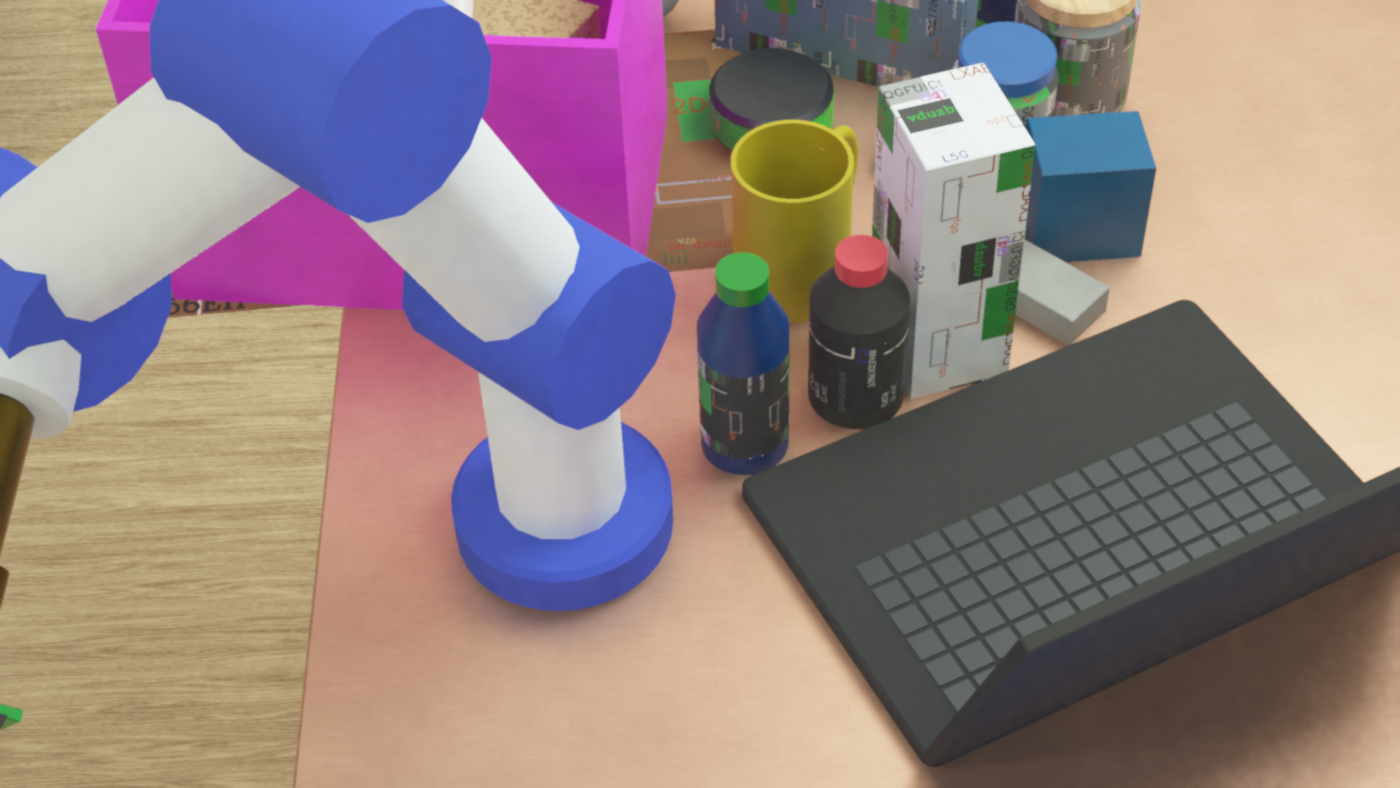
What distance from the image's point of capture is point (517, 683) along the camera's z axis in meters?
1.203

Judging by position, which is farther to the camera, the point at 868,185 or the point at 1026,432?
the point at 868,185

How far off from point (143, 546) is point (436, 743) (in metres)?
1.057

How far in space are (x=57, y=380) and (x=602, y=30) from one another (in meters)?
0.547

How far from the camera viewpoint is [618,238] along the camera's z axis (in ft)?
4.372

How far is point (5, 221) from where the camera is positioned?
1.013 m

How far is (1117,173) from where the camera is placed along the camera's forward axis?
1355 millimetres

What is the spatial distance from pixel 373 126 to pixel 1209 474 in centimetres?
60.4

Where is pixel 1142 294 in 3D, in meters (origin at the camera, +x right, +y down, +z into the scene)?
(0.282, -0.063, 1.390)

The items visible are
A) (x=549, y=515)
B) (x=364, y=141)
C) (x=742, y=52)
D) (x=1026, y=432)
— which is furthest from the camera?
(x=742, y=52)

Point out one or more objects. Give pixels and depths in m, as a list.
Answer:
- mug (793, 224): 1.317 m
- box (953, 220): 1.230 m

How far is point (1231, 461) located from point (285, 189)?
610mm

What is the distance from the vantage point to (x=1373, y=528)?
1122 millimetres

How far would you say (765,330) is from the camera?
4.004 feet

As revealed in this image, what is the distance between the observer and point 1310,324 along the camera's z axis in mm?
1368

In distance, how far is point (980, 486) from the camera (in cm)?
127.2

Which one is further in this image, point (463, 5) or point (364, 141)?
point (463, 5)

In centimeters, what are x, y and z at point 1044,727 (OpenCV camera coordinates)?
(18.5, 17.9, 117.5)
